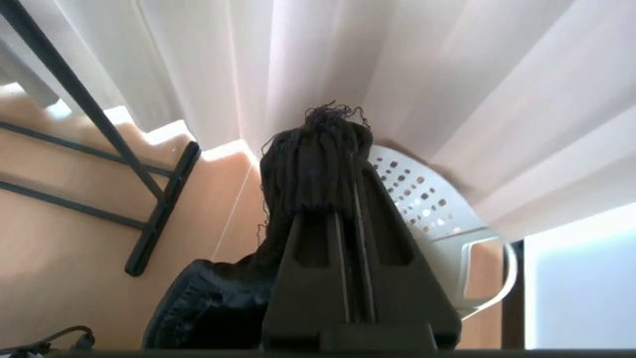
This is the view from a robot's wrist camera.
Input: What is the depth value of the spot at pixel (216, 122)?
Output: 87.9 cm
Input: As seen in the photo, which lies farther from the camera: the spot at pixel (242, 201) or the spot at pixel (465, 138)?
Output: the spot at pixel (242, 201)
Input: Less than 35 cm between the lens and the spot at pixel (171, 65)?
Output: no
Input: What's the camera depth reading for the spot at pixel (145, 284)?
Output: 80.0 cm
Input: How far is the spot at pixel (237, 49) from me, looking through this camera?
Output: 66.9 cm
